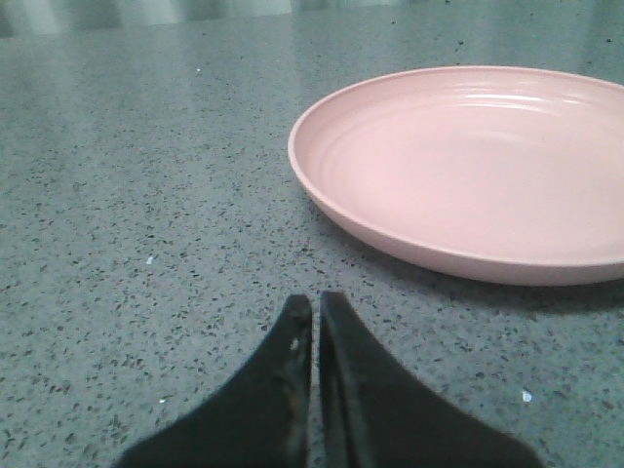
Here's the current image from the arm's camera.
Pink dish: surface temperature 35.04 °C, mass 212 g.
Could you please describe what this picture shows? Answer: A shallow pink dish sits on a speckled grey surface, with dark, blurry gripper tips at the bottom edge.
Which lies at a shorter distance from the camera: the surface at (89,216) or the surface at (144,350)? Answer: Comparing the surface at (89,216) and the surface at (144,350), the smaller distance from the camera belongs to the surface at (144,350).
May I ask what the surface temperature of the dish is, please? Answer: 35.04 °C
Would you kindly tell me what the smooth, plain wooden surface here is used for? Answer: The surface isn't plain wood; it is a speckled, stone-like grey.
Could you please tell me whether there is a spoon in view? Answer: No, there isn't.
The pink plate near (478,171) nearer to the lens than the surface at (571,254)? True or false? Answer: false
